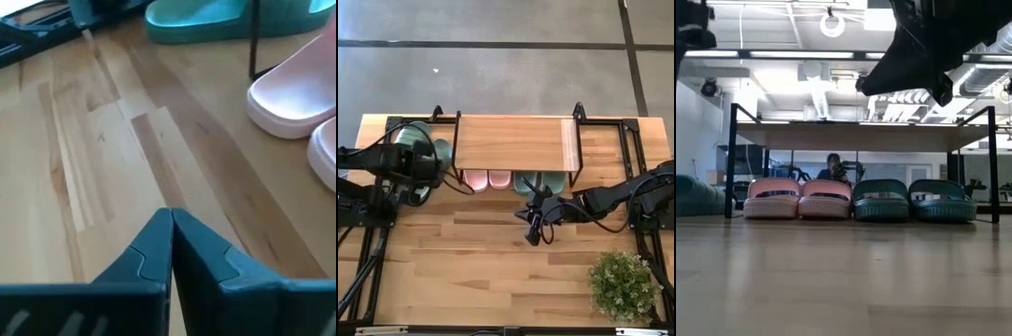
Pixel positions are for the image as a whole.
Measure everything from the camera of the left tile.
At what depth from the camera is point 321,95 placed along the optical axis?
296 millimetres

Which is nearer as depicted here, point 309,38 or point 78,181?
point 78,181

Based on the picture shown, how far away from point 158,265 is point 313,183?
0.242m

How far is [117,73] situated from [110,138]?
11.8 cm

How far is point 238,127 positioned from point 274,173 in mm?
65

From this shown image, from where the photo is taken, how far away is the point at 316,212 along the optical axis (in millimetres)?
256

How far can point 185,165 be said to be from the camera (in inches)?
12.00

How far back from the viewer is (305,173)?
0.912 feet

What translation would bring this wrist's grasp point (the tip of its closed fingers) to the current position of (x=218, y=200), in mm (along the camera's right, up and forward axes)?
(42, -10, 167)

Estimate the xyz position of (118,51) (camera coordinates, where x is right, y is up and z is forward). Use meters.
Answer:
(-0.072, 0.171, 0.442)

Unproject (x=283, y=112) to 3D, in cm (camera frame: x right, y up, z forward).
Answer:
(10.5, 5.1, 28.7)

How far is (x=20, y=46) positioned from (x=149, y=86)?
0.811 feet

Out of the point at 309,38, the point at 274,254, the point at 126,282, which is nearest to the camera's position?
the point at 126,282

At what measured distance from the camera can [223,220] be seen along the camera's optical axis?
265 millimetres

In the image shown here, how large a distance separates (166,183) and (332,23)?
0.791ft

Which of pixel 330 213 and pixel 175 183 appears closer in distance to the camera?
pixel 330 213

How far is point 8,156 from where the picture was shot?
0.356 meters

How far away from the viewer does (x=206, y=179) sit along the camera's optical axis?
292mm

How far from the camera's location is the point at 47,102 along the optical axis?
403 mm

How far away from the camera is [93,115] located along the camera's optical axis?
372 millimetres

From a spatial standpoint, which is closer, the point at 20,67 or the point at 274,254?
the point at 274,254

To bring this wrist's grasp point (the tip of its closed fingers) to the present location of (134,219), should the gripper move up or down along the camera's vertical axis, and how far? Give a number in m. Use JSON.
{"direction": "down", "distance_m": 0.029}

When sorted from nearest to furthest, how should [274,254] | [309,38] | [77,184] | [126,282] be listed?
[126,282] < [274,254] < [77,184] < [309,38]

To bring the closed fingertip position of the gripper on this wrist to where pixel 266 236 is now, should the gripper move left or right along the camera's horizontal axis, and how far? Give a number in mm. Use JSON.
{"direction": "right", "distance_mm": 77}

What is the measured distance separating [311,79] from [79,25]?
341mm

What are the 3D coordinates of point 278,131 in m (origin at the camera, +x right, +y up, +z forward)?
(0.104, 0.035, 0.297)

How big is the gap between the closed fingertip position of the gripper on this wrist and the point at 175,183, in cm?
18.5
